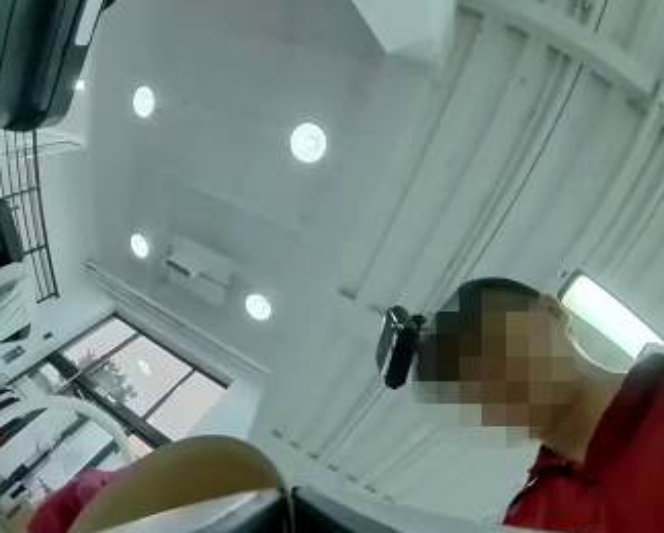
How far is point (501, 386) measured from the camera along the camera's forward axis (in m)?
0.349

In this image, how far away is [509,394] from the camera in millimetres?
346

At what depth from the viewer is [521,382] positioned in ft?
1.128

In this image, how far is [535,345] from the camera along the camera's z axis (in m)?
0.353

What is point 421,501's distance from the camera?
98.60 inches
